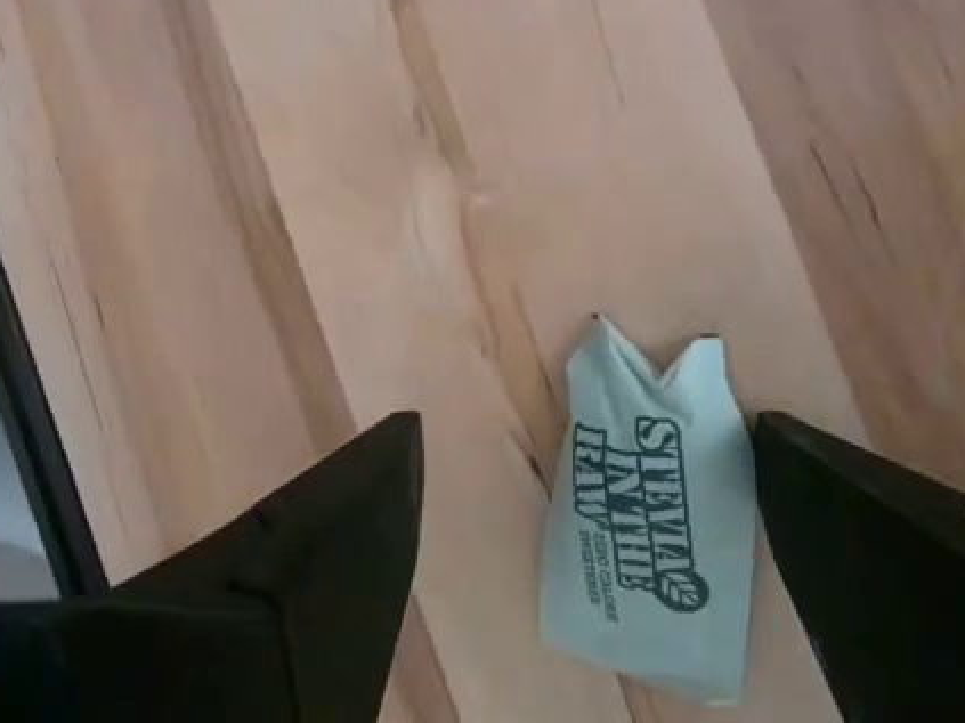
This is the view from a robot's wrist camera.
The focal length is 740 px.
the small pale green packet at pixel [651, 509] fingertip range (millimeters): 12
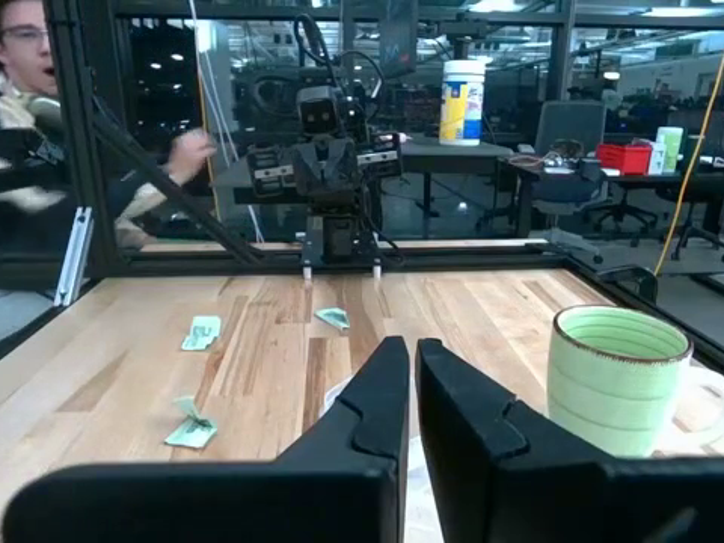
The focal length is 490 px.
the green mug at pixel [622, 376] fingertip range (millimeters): 248
